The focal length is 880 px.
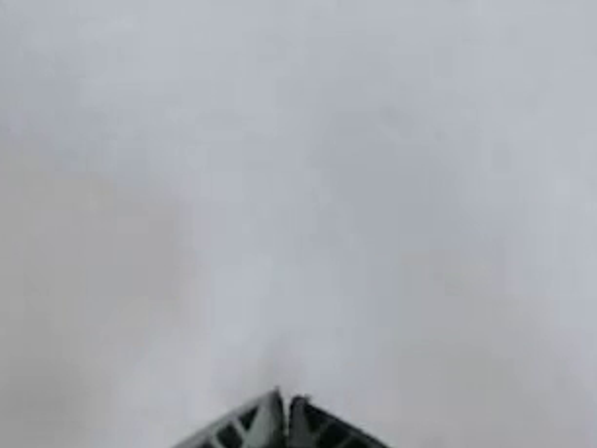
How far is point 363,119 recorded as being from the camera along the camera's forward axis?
18.3cm

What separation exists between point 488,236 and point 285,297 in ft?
0.151

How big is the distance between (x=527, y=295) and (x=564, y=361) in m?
0.016

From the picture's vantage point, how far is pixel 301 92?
181 mm

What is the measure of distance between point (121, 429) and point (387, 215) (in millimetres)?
67

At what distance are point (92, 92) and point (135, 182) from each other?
1.9 cm

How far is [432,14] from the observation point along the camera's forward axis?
0.629 feet

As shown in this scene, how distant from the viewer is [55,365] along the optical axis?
0.519ft

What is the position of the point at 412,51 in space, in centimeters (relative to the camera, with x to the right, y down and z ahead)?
(2.4, -3.7, 18.9)

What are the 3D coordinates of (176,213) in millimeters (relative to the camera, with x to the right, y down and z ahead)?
(-23, -2, 169)

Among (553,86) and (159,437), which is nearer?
(159,437)

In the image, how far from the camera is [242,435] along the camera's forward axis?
0.381ft

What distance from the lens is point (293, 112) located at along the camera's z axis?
179 mm

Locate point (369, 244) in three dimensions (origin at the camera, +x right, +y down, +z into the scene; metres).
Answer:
(0.014, 0.004, 0.177)

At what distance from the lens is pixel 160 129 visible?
0.172 meters

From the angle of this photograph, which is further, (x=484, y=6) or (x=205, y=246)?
(x=484, y=6)

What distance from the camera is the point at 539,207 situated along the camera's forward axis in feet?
0.618

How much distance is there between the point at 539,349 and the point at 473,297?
1.8cm

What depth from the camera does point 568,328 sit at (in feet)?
0.604

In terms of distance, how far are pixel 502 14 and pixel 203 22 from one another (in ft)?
0.218

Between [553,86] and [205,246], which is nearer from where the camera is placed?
[205,246]
